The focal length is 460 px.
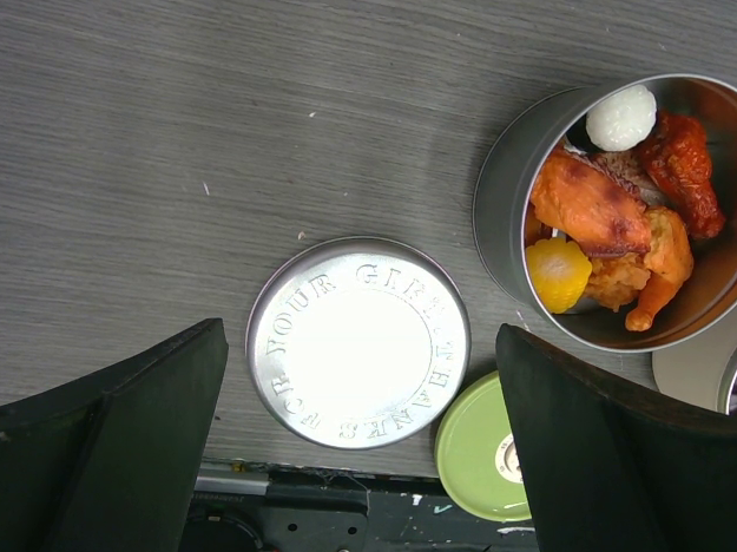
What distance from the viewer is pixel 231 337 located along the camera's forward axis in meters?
0.27

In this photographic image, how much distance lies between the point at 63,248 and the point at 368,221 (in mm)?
166

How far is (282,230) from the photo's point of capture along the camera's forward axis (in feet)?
0.85

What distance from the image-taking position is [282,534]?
305 millimetres

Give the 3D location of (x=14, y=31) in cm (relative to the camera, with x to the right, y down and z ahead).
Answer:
(-16.8, -11.6, 21.7)

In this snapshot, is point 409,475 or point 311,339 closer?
point 311,339

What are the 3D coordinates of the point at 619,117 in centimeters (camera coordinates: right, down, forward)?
(11.8, -7.5, 21.6)

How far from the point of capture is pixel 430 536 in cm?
32.7

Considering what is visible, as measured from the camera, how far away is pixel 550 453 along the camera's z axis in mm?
107

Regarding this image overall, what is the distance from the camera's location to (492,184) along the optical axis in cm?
24.4

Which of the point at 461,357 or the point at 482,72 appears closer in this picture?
the point at 482,72

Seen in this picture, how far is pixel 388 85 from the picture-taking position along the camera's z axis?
0.24m

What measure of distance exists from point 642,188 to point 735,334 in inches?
3.92

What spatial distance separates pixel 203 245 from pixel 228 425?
113mm

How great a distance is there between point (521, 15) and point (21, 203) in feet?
0.92

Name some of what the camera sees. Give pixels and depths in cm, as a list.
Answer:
- green lid [491, 448]: 30.1 cm
- steel lid [359, 342]: 26.6 cm

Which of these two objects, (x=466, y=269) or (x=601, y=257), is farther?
(x=466, y=269)

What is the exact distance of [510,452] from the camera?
30.4cm
